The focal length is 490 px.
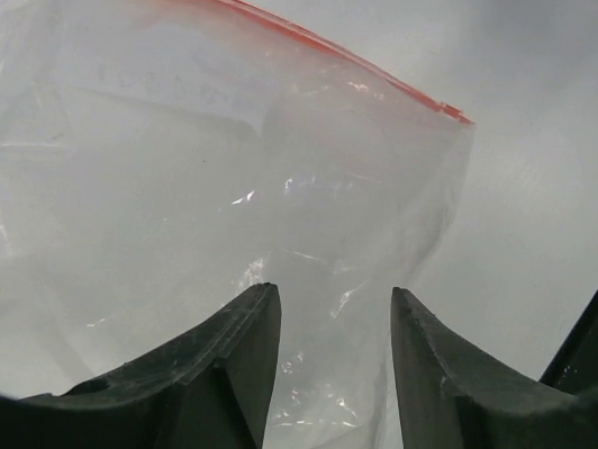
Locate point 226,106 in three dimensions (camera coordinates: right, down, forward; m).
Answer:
(-0.043, -0.070, 0.300)

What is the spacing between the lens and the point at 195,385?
0.249 feet

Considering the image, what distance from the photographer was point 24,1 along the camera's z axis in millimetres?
304

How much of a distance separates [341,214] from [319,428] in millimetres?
121

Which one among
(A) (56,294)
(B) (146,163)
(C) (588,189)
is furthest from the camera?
(C) (588,189)

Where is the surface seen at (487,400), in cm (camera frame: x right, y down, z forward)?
(2.6, 2.4, 6.3)

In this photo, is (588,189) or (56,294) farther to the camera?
(588,189)

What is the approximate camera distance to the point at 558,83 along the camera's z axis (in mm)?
330

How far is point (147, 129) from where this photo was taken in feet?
0.958

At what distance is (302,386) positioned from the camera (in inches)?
10.44

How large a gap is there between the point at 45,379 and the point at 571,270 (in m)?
0.310

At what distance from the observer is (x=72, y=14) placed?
30.5 centimetres

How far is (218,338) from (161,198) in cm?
19.6

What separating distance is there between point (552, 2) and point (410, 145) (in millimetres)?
168

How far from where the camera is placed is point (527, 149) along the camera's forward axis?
31.5cm

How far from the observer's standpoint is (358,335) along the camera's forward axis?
0.274 meters

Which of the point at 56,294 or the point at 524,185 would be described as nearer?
the point at 56,294

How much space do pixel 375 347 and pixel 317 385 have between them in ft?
0.129

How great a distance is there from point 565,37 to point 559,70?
29mm

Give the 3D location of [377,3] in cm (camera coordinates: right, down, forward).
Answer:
(5.3, -14.9, 32.9)

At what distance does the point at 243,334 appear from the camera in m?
0.103

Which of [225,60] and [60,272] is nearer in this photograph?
[60,272]

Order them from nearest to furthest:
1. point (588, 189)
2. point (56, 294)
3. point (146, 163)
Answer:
point (56, 294), point (146, 163), point (588, 189)
